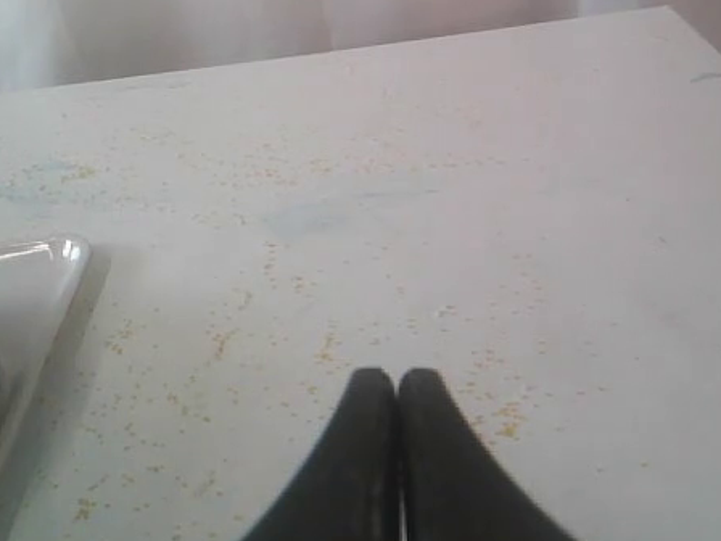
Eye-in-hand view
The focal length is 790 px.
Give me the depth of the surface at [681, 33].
0.629 m

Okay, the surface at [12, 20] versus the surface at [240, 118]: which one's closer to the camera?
The surface at [240, 118]

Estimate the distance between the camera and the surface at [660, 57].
0.597 m

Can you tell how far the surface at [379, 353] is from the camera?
0.372 m

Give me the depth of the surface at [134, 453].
0.344 m

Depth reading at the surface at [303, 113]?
0.595 m

